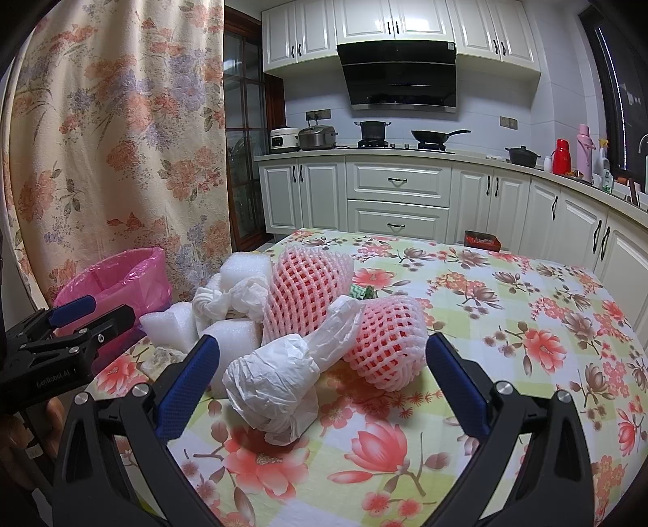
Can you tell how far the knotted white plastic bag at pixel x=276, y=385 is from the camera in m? 0.16m
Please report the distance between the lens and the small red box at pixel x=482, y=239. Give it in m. 1.36m
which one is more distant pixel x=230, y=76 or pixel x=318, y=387 Pixel x=230, y=76
